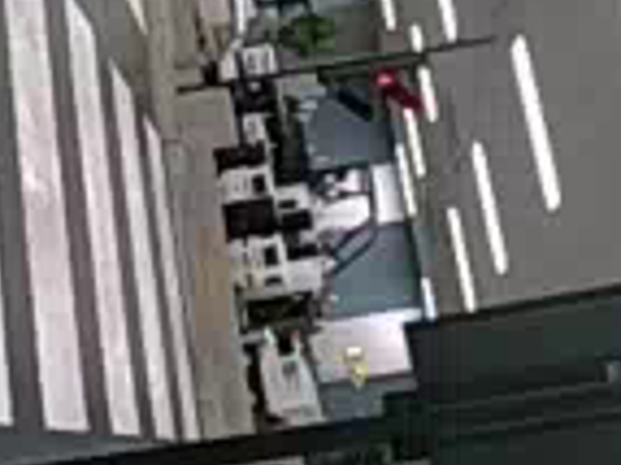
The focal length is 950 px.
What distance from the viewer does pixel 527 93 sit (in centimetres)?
650.1

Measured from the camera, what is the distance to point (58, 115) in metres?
3.997

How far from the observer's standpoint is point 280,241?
9.434 m

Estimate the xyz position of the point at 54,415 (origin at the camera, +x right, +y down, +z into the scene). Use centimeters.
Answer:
(-92.4, 65.9, 329.1)

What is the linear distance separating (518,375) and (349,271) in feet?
25.967

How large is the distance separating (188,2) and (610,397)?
6.772 metres

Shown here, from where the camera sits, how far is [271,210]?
940.1 cm

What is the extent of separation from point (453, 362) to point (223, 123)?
19.667 feet

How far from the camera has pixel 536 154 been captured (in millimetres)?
6502

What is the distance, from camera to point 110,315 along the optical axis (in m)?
4.303

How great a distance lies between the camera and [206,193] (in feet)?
24.695

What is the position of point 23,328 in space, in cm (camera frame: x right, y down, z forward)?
(-98.0, 32.6, 311.2)

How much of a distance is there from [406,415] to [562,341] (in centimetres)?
30.0

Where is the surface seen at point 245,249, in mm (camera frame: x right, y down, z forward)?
(-675, 174, 9397)

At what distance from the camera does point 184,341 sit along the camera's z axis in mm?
6272

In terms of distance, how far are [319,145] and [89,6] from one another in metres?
4.415

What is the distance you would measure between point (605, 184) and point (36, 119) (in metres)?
3.274

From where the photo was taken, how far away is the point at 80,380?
3.669m
